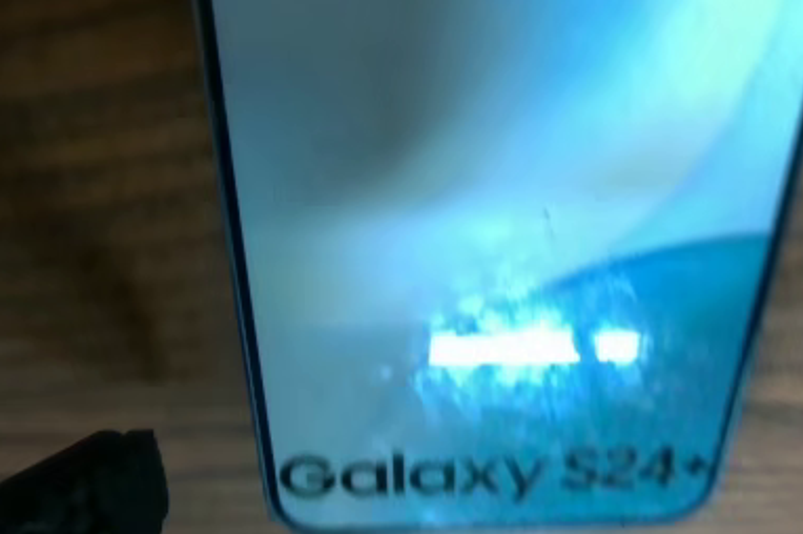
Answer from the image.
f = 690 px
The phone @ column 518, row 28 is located 5.9 cm from the end effector's fingertips.
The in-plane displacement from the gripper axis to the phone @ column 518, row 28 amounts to 0.6 cm right and 5.9 cm up.
